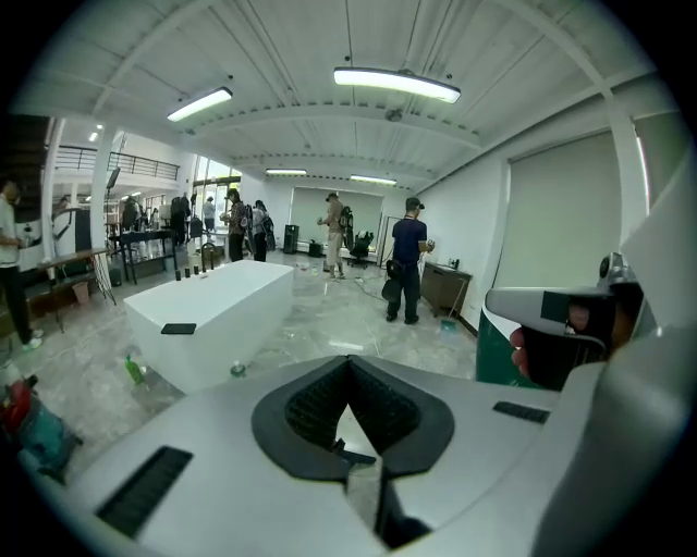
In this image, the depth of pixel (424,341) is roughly 177 centimetres.
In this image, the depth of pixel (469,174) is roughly 234 centimetres.
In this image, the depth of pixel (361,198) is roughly 502 centimetres.
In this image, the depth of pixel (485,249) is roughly 201 centimetres.
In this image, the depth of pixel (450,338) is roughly 184 centimetres.
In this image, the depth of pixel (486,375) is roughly 103 centimetres.
